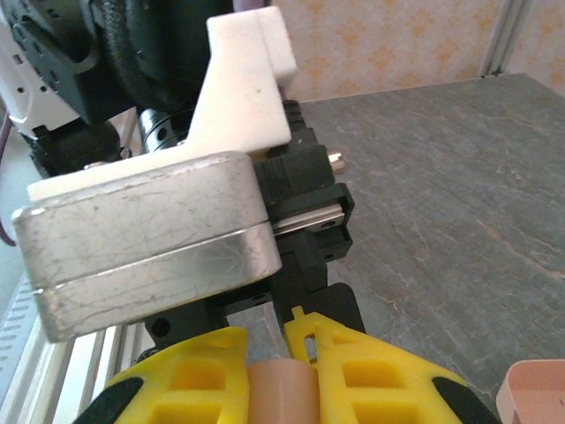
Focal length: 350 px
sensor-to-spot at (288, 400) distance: 7.3 cm
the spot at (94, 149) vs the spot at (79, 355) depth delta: 5.0 cm
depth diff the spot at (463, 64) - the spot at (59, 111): 40.6 cm
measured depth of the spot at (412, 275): 37.3 cm
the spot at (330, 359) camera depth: 7.0 cm
